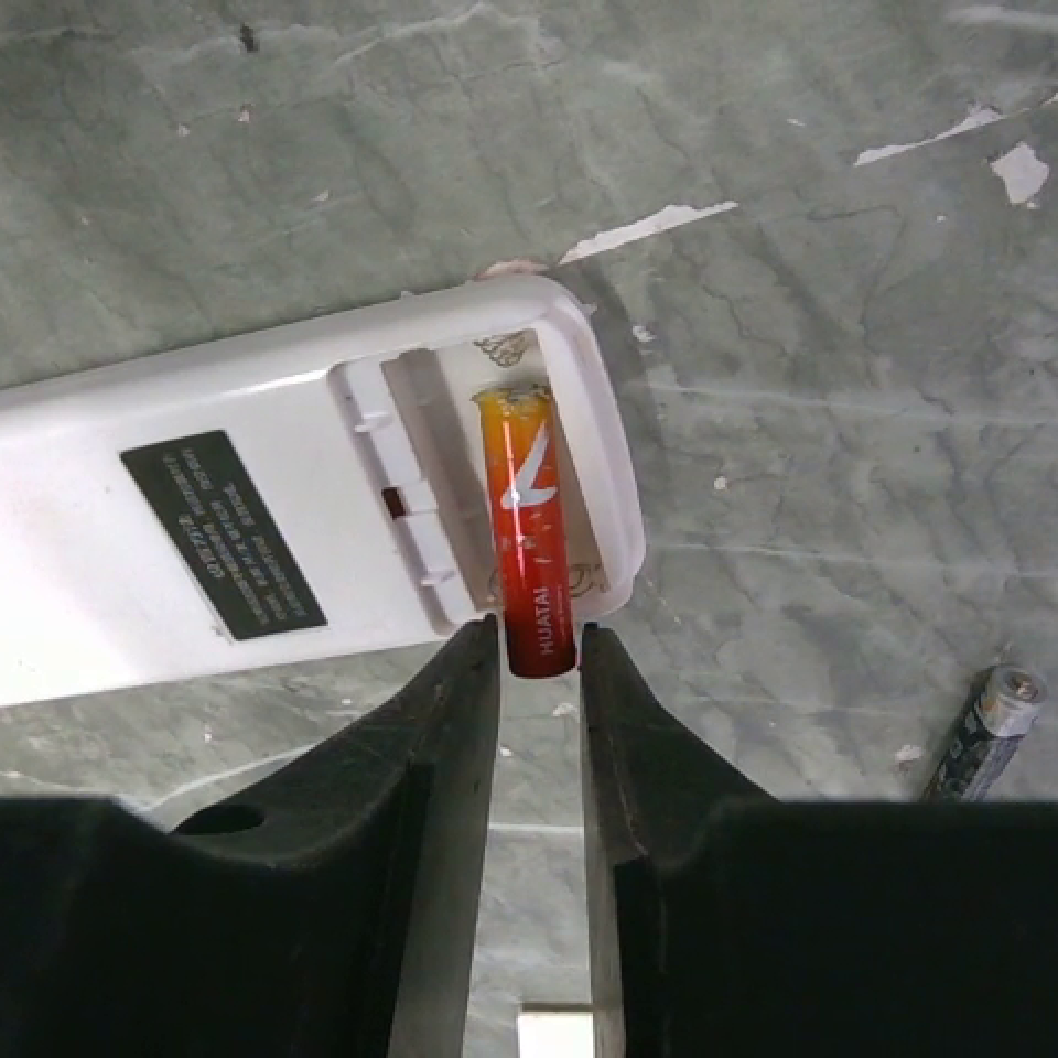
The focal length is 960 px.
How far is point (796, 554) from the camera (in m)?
0.16
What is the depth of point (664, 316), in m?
0.14
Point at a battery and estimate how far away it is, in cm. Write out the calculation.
Pixel: (512, 406)
Edge pixels: (512, 387), (549, 675)
Size in pixels = sqrt((549 - 512)^2 + (675 - 387)^2) = 290 px
Physical size: about 4.2 cm
Distance = focal length * physical size / size in pixels = 960 * 4.2 / 290 = 13.9 cm
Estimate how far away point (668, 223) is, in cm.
13.1
